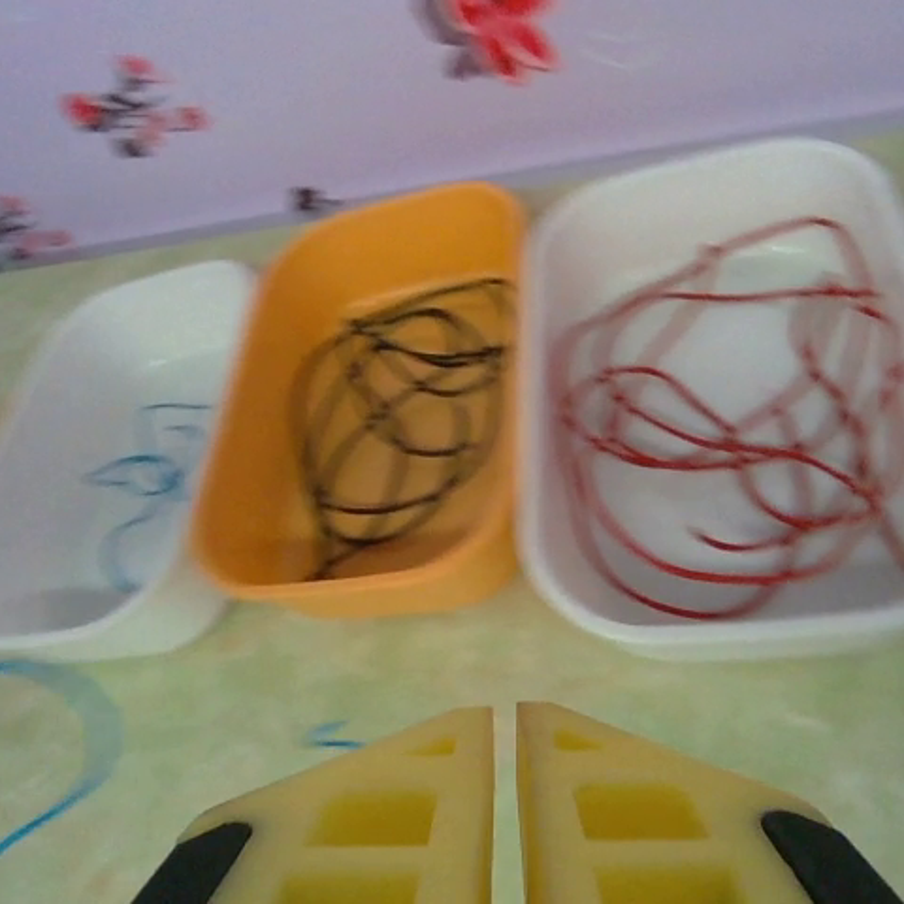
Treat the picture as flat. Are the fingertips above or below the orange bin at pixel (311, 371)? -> The fingertips appear below the orange bin at pixel (311, 371) in the picture.
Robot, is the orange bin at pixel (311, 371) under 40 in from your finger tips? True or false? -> true
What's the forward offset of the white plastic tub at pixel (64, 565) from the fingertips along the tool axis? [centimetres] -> 30.7 cm ahead.
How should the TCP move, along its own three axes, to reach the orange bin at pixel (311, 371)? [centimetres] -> The fingertips will meet the orange bin at pixel (311, 371) after a gripper-frame move of 11.3 cm to the left, 7.2 cm down and 36.3 cm forward.
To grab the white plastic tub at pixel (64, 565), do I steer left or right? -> Left, I think.
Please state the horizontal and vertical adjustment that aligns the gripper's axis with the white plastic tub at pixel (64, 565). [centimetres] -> Go 26.3 cm to the left and 17.8 cm down.
